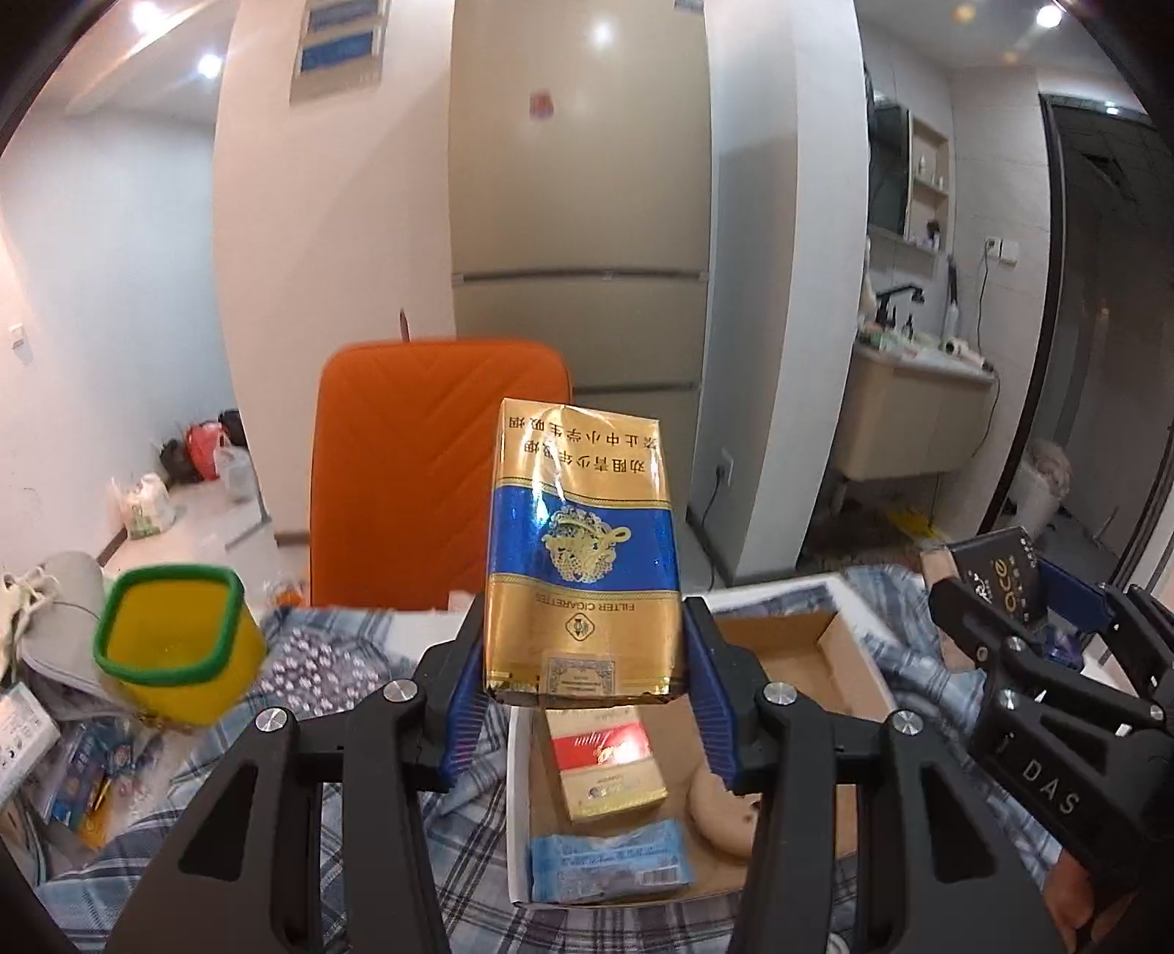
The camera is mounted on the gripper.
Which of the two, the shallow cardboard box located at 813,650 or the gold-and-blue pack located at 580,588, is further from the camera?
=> shallow cardboard box
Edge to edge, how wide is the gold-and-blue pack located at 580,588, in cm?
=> 4.8
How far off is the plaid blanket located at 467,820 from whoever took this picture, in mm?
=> 208
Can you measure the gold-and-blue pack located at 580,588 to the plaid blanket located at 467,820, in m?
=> 0.212
